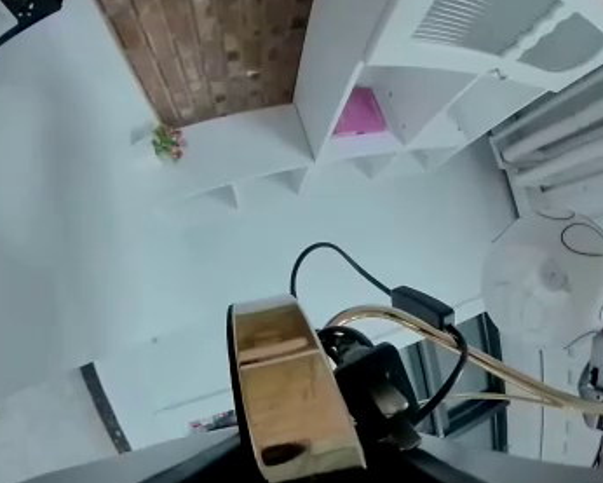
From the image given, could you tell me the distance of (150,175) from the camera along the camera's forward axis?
0.738 m

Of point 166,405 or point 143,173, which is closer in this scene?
point 143,173

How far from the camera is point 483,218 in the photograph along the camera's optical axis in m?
1.458

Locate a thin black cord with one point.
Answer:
(361, 271)

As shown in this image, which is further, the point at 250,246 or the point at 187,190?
the point at 250,246

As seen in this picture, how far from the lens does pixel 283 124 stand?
835mm

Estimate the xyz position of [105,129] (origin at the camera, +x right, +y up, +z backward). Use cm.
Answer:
(-45.3, 27.9, -53.6)

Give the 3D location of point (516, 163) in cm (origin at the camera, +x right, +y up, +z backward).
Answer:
(129.1, 53.6, -134.1)

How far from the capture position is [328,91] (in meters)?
0.593

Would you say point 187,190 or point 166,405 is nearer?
point 187,190

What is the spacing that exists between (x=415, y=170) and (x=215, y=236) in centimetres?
96.8

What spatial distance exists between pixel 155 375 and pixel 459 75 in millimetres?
1556

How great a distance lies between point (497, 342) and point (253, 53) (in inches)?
93.90

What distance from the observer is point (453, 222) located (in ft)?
4.610

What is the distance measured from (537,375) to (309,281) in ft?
6.141

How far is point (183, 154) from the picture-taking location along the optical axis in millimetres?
768

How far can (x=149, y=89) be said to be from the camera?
0.690 metres

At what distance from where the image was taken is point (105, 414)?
917mm
